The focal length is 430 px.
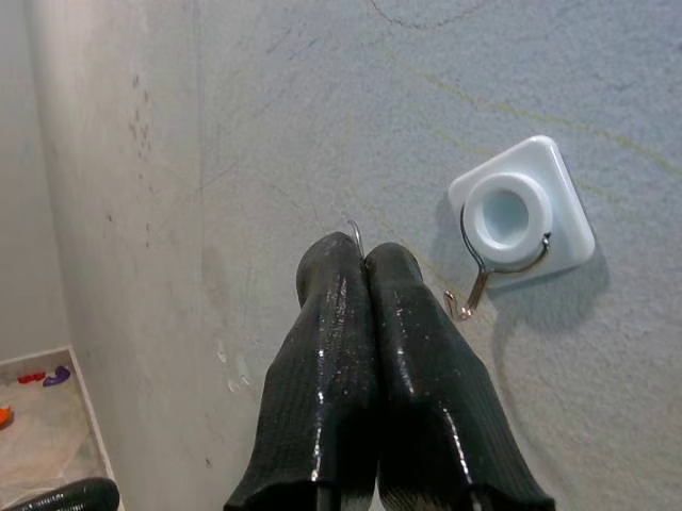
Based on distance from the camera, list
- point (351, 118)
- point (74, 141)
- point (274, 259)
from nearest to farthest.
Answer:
point (351, 118) < point (274, 259) < point (74, 141)

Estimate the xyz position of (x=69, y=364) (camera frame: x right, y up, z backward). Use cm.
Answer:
(-82.4, -34.6, -128.2)

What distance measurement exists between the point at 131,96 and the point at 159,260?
0.184 m

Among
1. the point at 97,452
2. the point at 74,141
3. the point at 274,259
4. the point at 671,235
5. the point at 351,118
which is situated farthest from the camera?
the point at 97,452

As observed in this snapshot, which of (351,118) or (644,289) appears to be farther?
(351,118)

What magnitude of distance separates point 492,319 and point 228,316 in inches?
9.74

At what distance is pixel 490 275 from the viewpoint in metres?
0.150

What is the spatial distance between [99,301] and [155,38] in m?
0.634

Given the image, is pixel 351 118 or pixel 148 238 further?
pixel 148 238

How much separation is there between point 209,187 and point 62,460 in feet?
3.568

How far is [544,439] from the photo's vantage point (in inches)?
5.75

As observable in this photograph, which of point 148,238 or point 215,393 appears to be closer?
point 215,393

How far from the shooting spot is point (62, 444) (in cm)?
108.1

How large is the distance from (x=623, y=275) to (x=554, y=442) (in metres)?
0.063

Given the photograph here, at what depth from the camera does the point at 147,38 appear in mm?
399

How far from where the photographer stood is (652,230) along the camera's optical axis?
0.111 m

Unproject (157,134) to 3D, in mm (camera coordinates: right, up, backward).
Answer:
(-183, 114, -421)

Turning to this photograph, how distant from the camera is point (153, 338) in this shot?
0.560 meters

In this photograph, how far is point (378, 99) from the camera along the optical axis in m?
0.183

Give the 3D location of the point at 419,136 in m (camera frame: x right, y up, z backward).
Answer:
(0.030, 0.045, -0.168)

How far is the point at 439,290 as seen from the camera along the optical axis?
0.170 metres

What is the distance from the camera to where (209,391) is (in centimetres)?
41.2

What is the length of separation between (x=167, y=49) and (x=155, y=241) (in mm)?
211
